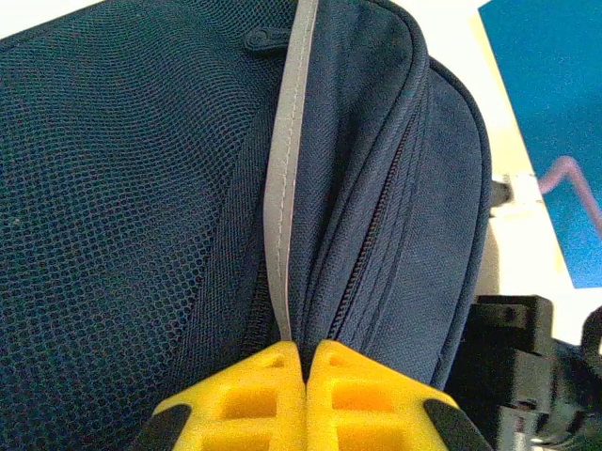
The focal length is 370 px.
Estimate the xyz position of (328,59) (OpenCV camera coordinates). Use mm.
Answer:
(9, -53, 120)

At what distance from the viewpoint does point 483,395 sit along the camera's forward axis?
0.473 feet

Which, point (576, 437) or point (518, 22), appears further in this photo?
point (518, 22)

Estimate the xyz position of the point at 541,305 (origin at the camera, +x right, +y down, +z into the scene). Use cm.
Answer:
(9.7, 3.4, 14.9)

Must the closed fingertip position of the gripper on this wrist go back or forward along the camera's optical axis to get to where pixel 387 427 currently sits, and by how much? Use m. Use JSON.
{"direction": "back", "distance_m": 0.035}

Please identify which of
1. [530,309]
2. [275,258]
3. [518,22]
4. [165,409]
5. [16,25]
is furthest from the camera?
[518,22]

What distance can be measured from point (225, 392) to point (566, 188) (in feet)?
1.862

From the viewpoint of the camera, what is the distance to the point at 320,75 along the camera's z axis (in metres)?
0.116

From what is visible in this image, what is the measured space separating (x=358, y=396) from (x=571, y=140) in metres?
0.535

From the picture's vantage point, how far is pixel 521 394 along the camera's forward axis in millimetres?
136

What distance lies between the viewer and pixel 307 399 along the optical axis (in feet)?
0.214

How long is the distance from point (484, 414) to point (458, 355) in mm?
28

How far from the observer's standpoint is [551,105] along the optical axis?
18.30 inches

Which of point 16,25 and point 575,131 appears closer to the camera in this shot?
point 16,25

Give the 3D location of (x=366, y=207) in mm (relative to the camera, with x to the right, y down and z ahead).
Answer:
(18, -5, 104)

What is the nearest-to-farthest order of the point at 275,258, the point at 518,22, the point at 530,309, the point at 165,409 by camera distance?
1. the point at 165,409
2. the point at 275,258
3. the point at 530,309
4. the point at 518,22

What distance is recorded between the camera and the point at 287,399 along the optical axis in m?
0.065

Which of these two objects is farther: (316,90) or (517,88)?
(517,88)

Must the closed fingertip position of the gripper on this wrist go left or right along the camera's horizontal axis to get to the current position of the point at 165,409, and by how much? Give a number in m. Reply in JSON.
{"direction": "left", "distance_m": 0.025}

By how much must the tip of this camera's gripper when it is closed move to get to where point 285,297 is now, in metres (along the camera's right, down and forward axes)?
(-0.006, -0.016, 0.002)

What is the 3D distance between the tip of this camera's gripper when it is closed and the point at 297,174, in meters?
0.050

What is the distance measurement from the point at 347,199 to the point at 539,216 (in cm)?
53.5

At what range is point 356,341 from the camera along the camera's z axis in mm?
101

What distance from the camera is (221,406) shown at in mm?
66

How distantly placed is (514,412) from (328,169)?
11.5 centimetres

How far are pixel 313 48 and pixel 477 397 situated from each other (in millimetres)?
145

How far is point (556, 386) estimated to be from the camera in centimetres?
16.6
